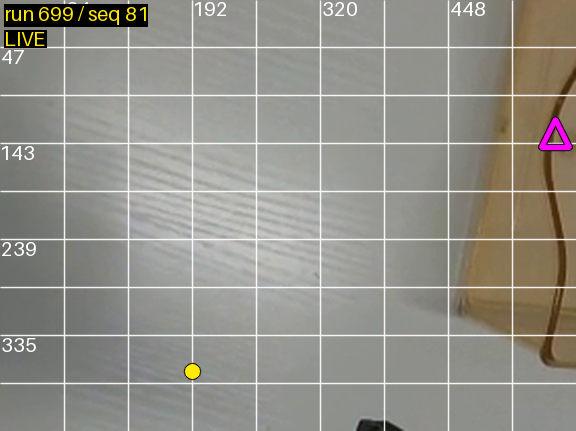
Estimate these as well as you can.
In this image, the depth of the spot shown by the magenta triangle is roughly 0.35 meters.
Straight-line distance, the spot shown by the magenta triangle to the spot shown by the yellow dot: 0.18 meters.
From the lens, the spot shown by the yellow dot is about 0.31 meters away.
